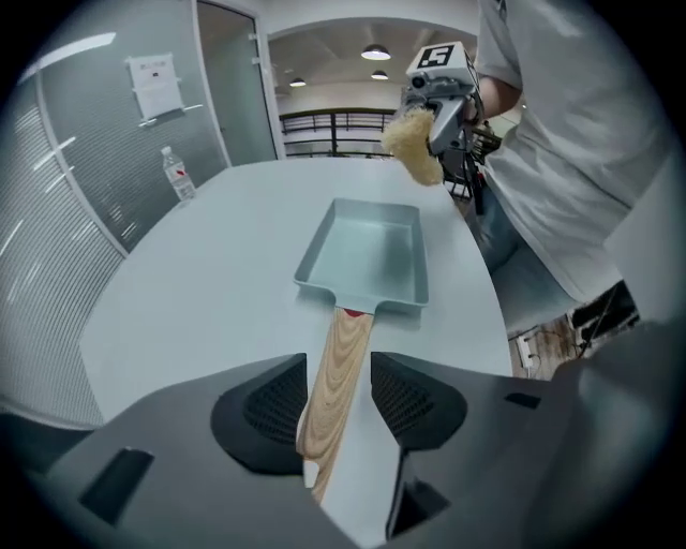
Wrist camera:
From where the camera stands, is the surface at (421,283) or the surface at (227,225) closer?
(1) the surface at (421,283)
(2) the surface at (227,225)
1

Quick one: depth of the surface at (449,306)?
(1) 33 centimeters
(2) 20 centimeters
2

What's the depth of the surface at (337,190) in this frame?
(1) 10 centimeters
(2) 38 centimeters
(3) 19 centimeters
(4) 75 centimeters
2

